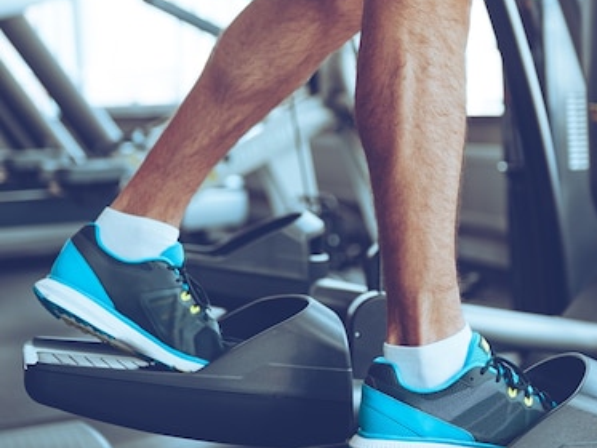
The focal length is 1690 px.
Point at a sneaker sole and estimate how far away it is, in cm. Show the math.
Position in the image: (108, 325)
Edges: (34, 287), (199, 370)
Apparent size = √((199 - 34)² + (370 - 287)²) = 185 px
Physical size ≈ 21.6 cm
Depth = focal length · physical size / apparent size = 1690 · 21.6 / 185 = 197.3 cm
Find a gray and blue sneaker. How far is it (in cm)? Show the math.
Position in the image: (445, 415)
Edges: (351, 439), (548, 396)
Apparent size = √((548 - 351)² + (439 - 396)²) = 202 px
Physical size ≈ 22.0 cm
Depth = focal length · physical size / apparent size = 1690 · 22.0 / 202 = 184.1 cm
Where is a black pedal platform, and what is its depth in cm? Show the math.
Position in the image: (220, 396)
Edges: (24, 383), (351, 376)
Apparent size = √((351 - 24)² + (383 - 376)²) = 327 px
Physical size ≈ 38.2 cm
Depth = focal length · physical size / apparent size = 1690 · 38.2 / 327 = 197.4 cm
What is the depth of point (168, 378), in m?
1.963
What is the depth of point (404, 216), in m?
1.855
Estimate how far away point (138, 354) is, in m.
1.986
